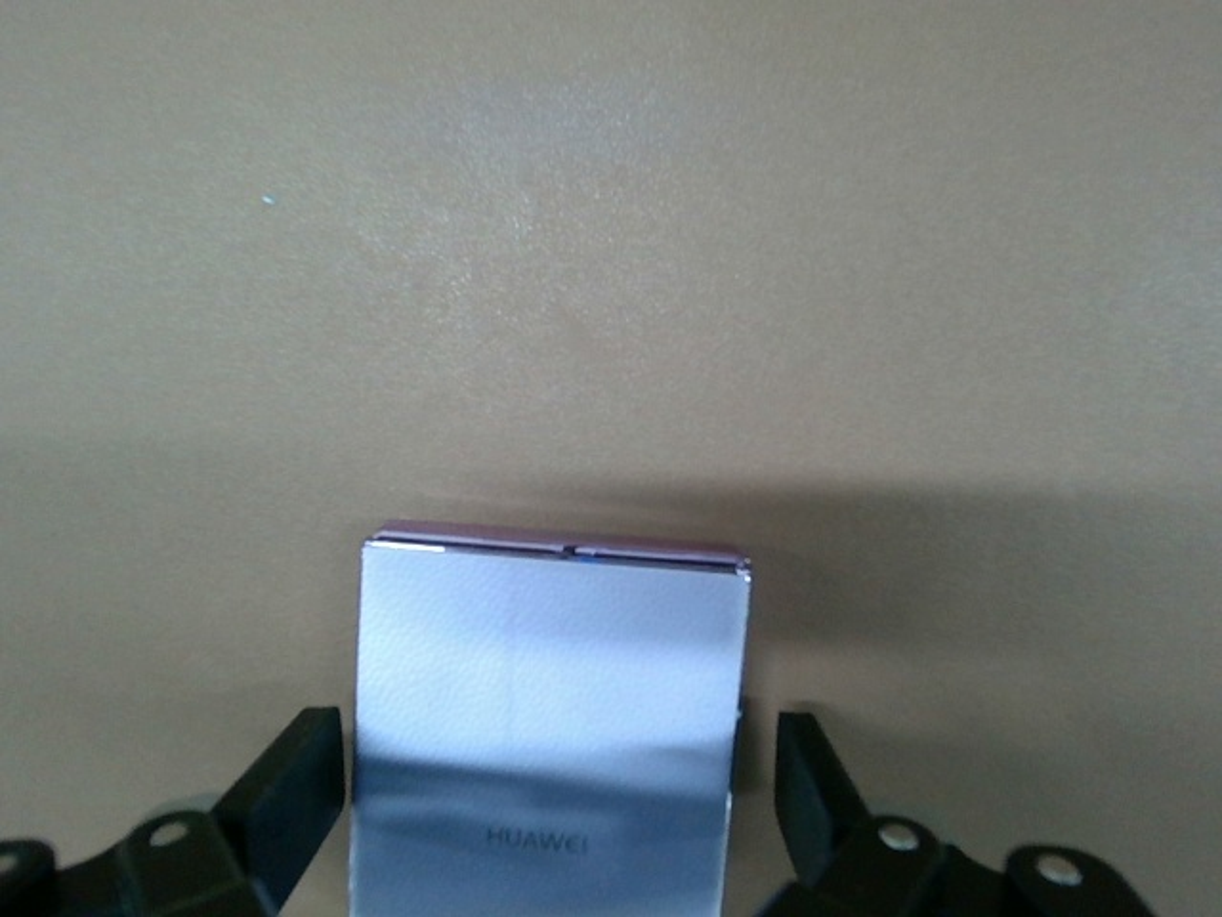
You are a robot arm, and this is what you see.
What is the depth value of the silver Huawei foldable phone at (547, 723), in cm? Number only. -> 14.2
